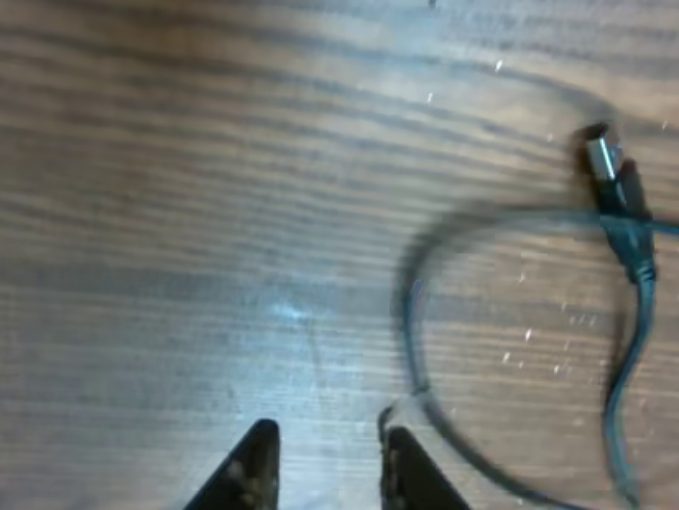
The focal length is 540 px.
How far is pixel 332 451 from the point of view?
0.189 metres

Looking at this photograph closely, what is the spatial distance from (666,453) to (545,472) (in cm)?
5.1

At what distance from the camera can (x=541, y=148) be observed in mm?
151

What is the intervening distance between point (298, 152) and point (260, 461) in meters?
0.088

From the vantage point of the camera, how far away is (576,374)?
0.188 meters

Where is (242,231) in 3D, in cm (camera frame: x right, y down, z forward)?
(-2.7, -0.7, 15.1)

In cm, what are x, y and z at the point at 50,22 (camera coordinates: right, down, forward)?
(-6.7, -5.4, 12.4)

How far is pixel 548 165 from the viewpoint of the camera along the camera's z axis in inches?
6.04

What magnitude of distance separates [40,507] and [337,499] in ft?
0.345

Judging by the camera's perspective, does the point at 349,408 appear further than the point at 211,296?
Yes

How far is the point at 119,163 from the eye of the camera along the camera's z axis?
0.455 ft

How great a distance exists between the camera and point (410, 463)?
7.6cm

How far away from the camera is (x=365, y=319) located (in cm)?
16.8

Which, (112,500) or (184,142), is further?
(112,500)

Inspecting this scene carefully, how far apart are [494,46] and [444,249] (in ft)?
0.188

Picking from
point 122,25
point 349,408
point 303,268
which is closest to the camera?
point 122,25

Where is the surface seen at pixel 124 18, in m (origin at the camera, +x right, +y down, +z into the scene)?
(-0.051, -0.055, 0.125)

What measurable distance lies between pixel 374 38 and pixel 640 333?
13.5 centimetres

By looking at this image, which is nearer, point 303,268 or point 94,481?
point 303,268

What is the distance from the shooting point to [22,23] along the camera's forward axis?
0.123 m

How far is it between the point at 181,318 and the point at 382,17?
10.1cm

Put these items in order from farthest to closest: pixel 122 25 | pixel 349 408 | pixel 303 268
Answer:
pixel 349 408, pixel 303 268, pixel 122 25

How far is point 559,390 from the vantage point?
19.0cm
